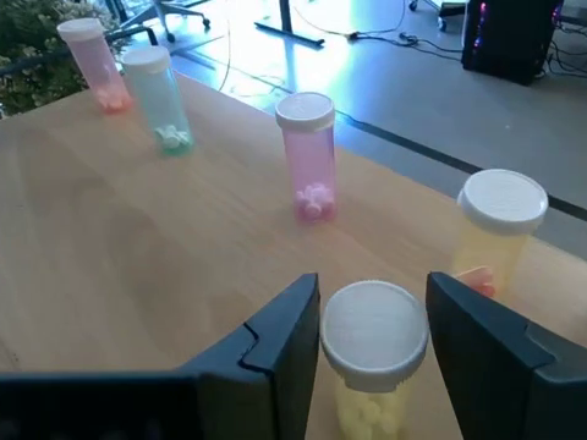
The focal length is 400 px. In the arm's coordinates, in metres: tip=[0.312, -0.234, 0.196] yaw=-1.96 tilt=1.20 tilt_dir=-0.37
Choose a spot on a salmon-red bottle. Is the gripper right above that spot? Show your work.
Salmon-red bottle: pixel (97, 64)
Spot straight below the gripper: (378, 383)
Offset right in the image ≈ -0.184 m
Offset up in the image ≈ 0.209 m
Image right, in the arm's axes = (cos(yaw), sin(yaw)) = (cos(-1.96), sin(-1.96)) = (-0.379, -0.925)
Image up, in the arm's axes = (-sin(yaw), cos(yaw)) = (0.925, -0.379)
Move = offset right × image right + offset up × image up = -0.184 × (-0.379, -0.925) + 0.209 × (0.925, -0.379) = (0.263, 0.091) m
Target = tip + move = (0.312, -0.234) + (0.263, 0.091) = (0.575, -0.143) m
Length of the move = √(0.263² + 0.091²) = 0.278 m
Lined up (within 0.02 m)? 0.278 ≥ 0.02, so no
